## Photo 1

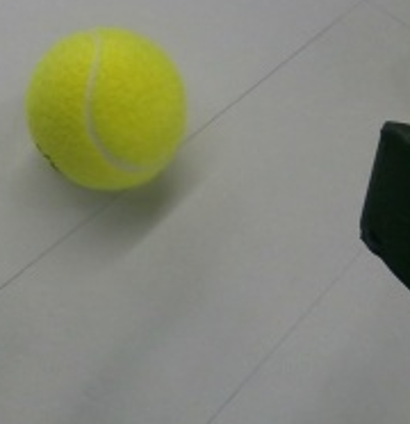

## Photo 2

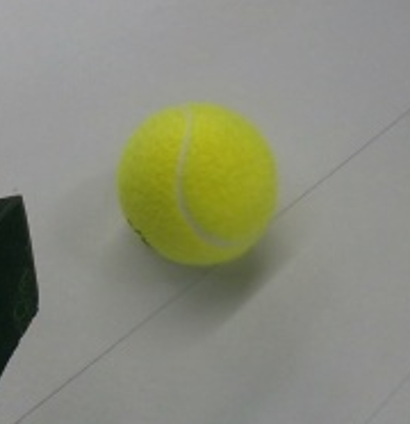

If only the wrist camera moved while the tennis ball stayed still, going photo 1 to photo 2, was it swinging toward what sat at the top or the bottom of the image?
the top
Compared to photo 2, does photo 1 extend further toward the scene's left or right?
right
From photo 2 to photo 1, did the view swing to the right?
yes
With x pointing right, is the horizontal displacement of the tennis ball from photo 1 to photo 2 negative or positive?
positive
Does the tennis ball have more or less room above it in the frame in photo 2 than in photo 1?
more
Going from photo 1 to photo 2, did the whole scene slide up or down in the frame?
down
